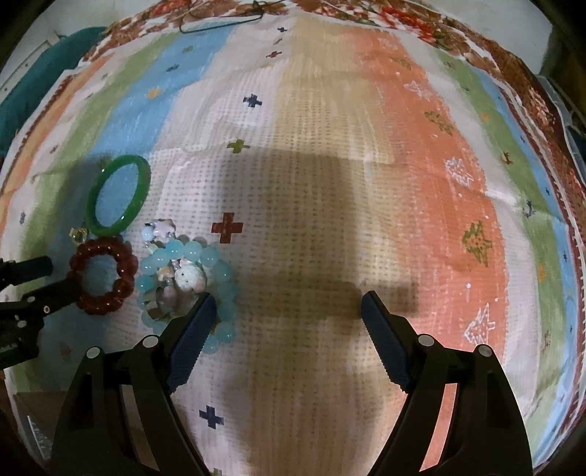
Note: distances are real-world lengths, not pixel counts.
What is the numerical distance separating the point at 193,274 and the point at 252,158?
0.284 feet

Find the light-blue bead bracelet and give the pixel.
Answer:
(187, 282)

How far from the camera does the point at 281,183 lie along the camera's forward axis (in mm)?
143

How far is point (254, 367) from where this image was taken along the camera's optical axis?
4.21 inches

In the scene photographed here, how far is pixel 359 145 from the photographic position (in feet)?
0.52

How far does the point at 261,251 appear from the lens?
129 mm

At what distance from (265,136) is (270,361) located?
0.15 m

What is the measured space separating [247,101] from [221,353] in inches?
7.60

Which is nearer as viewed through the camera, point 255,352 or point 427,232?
point 255,352

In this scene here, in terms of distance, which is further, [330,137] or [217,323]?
[330,137]

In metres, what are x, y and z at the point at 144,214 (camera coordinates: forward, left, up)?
(0.135, 0.106, 0.018)

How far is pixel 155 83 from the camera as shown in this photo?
0.20 m

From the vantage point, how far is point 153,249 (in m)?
0.13

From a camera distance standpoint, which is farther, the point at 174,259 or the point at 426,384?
the point at 174,259

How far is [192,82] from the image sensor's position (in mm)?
191

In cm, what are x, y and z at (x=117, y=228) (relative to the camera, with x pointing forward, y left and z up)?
(13.2, 13.2, 0.8)

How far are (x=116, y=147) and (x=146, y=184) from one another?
0.08m

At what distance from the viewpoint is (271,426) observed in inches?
3.71
